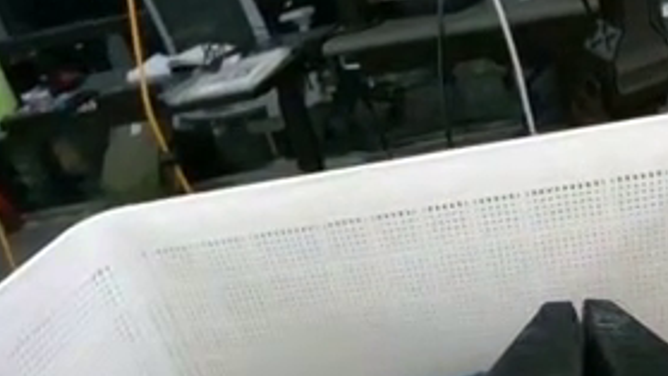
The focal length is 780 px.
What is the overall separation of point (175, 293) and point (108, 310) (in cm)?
3.5

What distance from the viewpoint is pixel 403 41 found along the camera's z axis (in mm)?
1102

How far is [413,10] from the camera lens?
1192mm

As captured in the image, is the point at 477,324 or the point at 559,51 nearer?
the point at 477,324

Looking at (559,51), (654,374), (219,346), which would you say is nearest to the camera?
(654,374)

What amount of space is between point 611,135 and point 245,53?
7.107ft

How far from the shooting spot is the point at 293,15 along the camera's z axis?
3.094m

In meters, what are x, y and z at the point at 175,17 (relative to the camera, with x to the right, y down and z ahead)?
(-0.540, -0.601, 2.909)

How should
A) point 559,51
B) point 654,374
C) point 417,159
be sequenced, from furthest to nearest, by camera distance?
point 559,51
point 417,159
point 654,374

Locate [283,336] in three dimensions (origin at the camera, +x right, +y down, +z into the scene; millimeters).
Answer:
(-26, 83, 444)

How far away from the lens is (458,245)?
15.65 inches

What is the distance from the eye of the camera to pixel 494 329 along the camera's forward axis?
0.409m

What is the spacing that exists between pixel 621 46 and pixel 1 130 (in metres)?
1.990

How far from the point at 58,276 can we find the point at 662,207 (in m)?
0.303

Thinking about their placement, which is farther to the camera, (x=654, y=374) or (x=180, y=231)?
(x=180, y=231)

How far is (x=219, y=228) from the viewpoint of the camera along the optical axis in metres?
0.432

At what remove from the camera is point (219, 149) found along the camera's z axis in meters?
3.516

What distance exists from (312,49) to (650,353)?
236.3cm

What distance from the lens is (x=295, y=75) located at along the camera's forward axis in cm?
231.4

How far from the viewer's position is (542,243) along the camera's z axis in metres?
0.385

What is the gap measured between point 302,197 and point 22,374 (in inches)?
5.96

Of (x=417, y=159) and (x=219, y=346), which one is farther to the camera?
(x=219, y=346)

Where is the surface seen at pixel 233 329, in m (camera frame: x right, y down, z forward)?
(-0.054, 0.080, 0.452)
